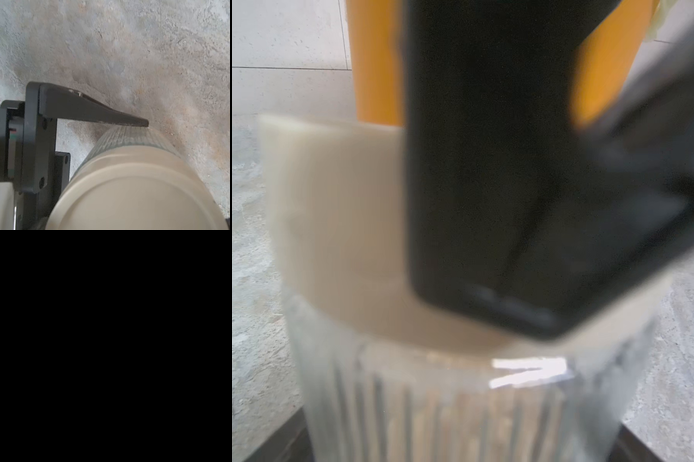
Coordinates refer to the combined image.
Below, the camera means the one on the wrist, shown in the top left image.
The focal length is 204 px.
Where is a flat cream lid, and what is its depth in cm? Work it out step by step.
Position in the image: (137, 220)
Endpoints: (51, 213), (221, 213)
Size in the image = 221 - 51 = 170 px
Real size ≈ 7.1 cm
Distance = focal length * real size / size in the image = 204 * 7.1 / 170 = 8.5 cm
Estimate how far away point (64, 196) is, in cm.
8.6
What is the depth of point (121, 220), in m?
0.09
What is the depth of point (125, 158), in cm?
8.7
